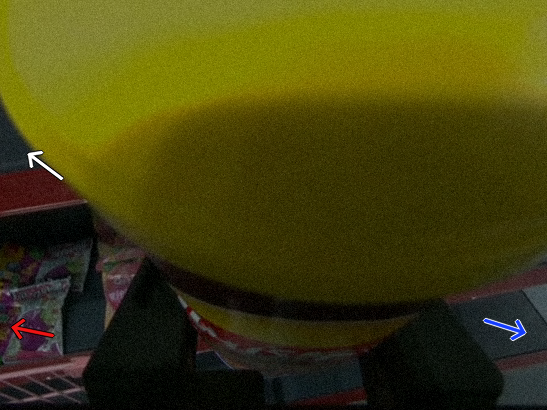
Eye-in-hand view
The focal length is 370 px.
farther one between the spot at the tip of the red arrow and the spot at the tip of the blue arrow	The spot at the tip of the blue arrow
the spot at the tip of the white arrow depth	332 mm
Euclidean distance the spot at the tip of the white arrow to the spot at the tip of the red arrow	466 mm
